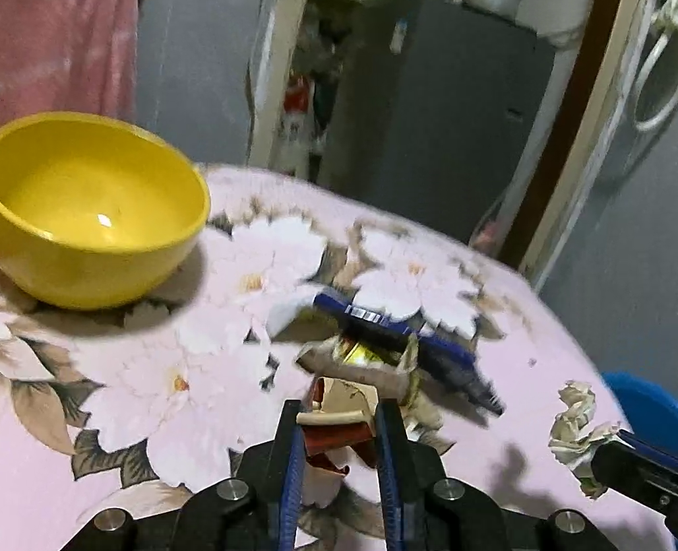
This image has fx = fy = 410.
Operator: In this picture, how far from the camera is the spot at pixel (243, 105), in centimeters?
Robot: About 60.7 cm.
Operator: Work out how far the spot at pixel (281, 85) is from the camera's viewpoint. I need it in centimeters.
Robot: About 60.6 cm.
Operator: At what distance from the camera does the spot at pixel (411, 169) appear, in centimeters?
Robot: About 114.3 cm.
